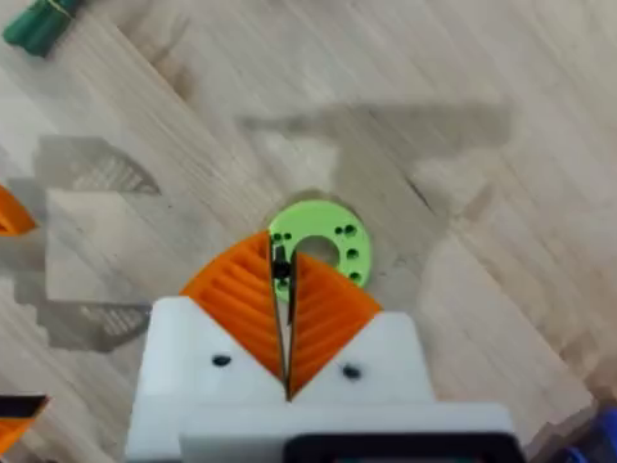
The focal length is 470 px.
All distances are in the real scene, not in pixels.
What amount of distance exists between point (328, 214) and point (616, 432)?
0.291m

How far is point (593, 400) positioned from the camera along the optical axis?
1.370 ft

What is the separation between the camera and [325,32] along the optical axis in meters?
0.355

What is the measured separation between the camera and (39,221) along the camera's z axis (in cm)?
38.3

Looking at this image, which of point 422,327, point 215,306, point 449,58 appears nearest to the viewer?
point 215,306

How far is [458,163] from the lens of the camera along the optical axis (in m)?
0.376

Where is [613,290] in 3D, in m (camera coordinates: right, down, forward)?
(0.250, 0.048, 0.398)

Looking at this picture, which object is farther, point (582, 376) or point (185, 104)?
point (582, 376)

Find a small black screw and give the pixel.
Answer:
[282,273]

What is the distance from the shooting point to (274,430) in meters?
0.100

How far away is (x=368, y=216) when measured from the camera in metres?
0.384

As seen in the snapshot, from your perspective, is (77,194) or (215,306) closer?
(215,306)

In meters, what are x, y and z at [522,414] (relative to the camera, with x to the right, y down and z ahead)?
(0.186, 0.160, 0.420)

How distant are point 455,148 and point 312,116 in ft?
0.376

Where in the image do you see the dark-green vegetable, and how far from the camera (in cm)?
(44, 19), 33.5 cm

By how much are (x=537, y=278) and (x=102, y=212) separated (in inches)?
14.30

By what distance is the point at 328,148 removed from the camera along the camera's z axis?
0.373 m

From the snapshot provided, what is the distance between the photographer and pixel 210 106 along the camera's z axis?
365mm

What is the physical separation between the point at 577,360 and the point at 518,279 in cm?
9.0
